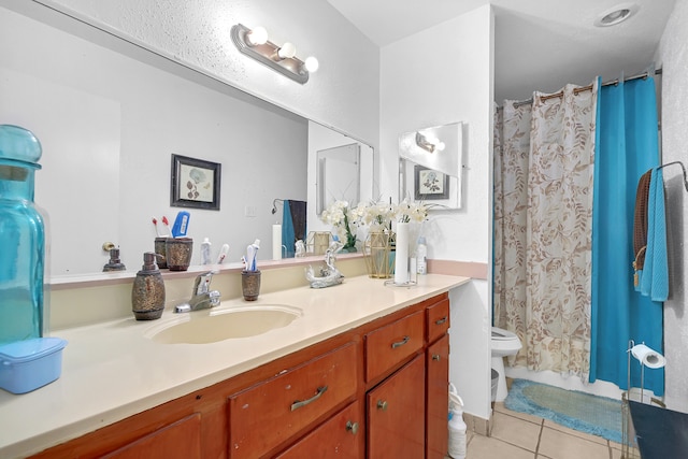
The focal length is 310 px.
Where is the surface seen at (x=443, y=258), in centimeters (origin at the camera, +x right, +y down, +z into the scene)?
(61, 18, 189)

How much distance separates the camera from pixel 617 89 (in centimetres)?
215

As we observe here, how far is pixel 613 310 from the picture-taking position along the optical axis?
2.16m

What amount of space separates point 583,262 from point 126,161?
277 centimetres

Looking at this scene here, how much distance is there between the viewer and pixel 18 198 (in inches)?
23.0

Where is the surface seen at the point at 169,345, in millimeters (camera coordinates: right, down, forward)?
(-397, 264, 704)

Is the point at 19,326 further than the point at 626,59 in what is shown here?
No

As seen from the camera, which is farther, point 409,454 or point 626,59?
point 626,59

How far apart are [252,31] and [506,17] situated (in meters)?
1.51

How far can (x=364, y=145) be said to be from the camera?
6.78ft

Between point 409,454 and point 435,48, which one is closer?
point 409,454

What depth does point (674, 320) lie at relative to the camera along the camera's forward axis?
5.77 feet

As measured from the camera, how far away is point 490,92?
1.77 metres

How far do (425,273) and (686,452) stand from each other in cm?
115

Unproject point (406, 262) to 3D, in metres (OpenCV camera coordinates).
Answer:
(0.31, 0.16, 1.51)

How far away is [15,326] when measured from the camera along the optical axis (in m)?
0.54

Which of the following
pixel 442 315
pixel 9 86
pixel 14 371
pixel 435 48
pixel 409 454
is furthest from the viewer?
pixel 435 48

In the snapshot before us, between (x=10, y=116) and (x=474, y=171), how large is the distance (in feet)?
6.24

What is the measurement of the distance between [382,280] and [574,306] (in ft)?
5.28

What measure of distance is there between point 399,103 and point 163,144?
60.7 inches

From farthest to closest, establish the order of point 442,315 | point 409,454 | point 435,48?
point 435,48 > point 442,315 > point 409,454

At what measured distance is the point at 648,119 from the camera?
81.3 inches

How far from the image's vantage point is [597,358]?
7.29 ft
